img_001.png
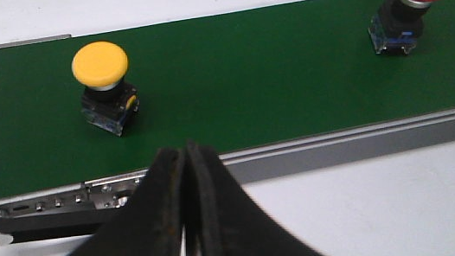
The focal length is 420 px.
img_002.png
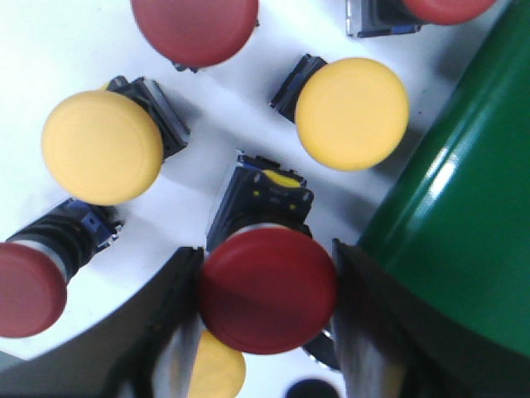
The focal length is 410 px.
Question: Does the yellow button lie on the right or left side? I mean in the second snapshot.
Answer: Right

